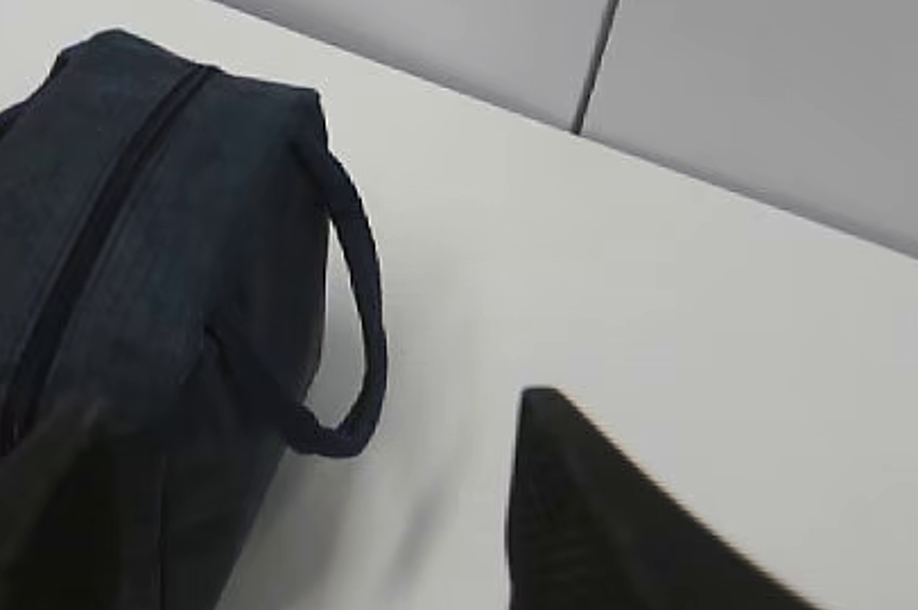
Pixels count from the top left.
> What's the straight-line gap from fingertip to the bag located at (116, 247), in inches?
10.8 inches
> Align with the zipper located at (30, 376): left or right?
Left
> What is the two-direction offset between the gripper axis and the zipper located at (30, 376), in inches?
Left 3.4 inches; down 4.7 inches
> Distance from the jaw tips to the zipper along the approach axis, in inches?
8.5 inches
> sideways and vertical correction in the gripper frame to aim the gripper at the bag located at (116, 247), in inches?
Left 2.5 inches; down 3.5 inches
